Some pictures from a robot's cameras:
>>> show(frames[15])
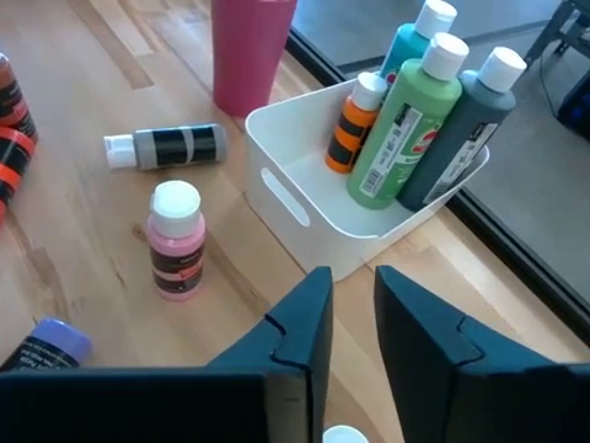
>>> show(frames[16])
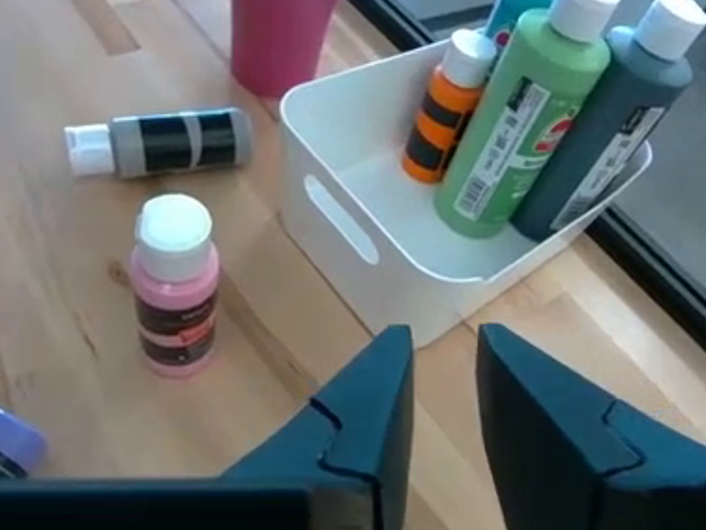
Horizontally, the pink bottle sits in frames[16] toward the left.
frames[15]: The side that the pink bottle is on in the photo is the left.
